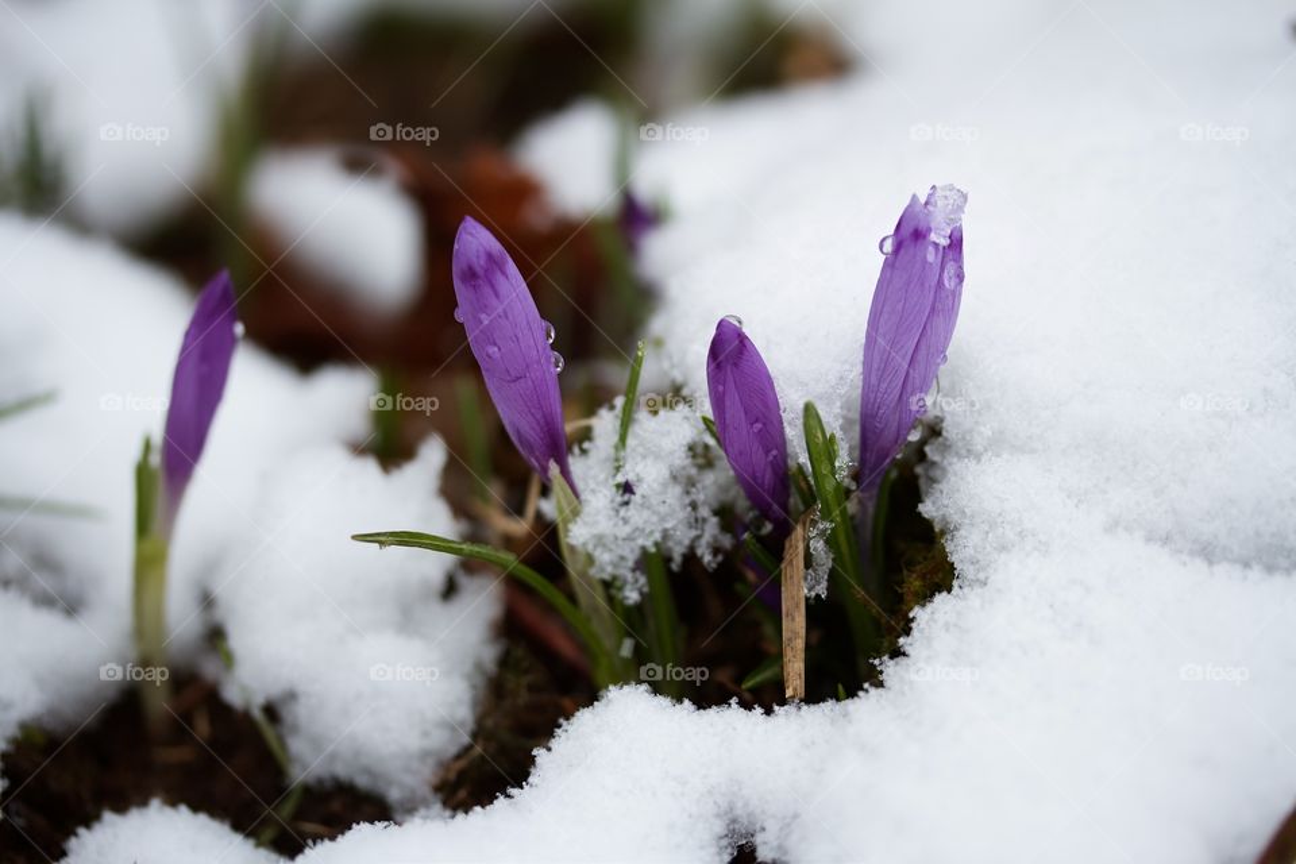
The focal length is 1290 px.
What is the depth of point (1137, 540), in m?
0.14
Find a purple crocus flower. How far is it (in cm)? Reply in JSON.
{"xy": [909, 324], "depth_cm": 14.2}
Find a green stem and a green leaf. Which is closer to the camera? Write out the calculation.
Green stem: at (149, 586), depth ≈ 17.8 cm
Green leaf: at (840, 537), depth ≈ 15.1 cm
Depths: 15.1 < 17.8
Closer to the camera: green leaf
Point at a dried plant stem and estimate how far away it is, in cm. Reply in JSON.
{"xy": [794, 612], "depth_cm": 15.4}
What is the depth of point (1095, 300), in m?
0.16
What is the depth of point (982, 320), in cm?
16.0
